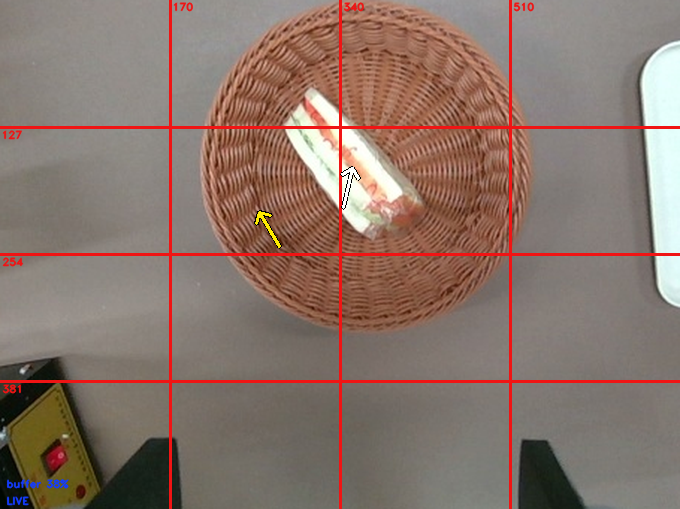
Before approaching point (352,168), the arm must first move 22 mm to the left and 77 mm up.
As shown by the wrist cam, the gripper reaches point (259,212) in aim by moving up.
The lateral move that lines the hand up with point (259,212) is 119 mm to the left.
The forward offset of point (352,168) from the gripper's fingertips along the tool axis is 318 mm.
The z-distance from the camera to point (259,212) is 560 mm.
